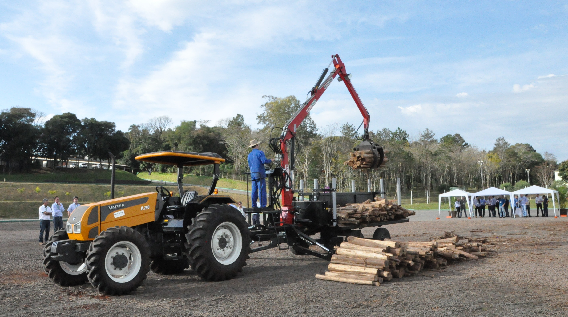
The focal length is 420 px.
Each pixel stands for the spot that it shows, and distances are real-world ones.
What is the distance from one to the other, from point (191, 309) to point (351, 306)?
87.0 inches

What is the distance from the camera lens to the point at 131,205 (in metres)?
7.47

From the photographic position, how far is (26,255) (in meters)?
11.6

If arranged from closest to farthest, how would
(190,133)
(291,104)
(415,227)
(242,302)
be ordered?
(242,302), (415,227), (291,104), (190,133)

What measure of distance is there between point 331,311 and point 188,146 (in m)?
70.6

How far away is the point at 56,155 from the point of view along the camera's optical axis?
210ft

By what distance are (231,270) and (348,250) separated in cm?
234

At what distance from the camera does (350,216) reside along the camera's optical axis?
1077cm

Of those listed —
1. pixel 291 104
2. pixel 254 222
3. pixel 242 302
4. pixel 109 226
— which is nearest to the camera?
pixel 242 302

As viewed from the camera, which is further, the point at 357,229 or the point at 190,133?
the point at 190,133

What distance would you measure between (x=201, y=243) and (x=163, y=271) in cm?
181

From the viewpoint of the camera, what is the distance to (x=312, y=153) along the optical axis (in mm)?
52625

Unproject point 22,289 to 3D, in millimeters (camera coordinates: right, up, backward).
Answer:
(-4344, -2180, -7031)

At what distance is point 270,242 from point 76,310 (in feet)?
15.0

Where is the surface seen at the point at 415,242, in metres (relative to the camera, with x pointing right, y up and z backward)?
(3.01, -1.93, -9.72)

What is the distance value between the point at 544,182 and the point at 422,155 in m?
22.9

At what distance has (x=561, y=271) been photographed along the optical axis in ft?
28.0

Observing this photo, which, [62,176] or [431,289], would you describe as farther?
[62,176]

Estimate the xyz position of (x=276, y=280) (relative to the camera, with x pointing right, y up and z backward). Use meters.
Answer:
(-0.14, -2.27, -7.89)

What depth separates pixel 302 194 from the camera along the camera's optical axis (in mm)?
11172

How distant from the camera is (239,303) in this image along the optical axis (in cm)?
603

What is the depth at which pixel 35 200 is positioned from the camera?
3794cm
